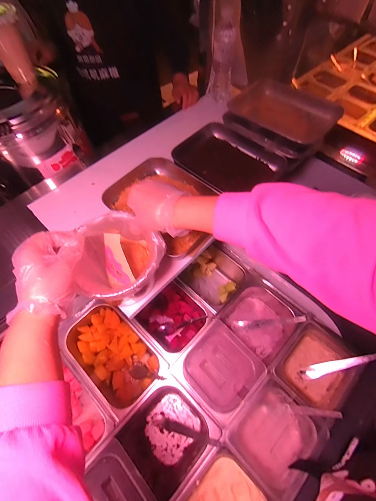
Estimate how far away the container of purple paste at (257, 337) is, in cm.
67.5
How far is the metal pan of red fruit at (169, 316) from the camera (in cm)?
67.9
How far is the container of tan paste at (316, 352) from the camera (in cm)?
59.4
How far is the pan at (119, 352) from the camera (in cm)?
63.9
